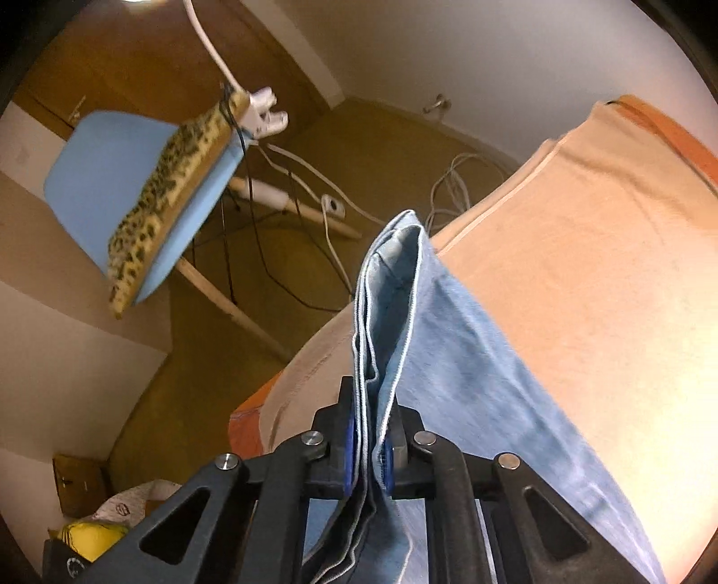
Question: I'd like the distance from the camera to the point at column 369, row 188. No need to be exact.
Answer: Estimated at 73 cm.

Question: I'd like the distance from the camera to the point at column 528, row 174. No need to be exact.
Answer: Estimated at 17 cm.

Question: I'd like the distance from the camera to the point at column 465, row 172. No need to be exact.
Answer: Estimated at 60 cm.

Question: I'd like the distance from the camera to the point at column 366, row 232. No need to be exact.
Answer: Estimated at 69 cm.

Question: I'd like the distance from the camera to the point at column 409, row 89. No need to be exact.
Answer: Estimated at 61 cm.

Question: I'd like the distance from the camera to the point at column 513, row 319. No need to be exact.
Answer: Estimated at 14 cm.

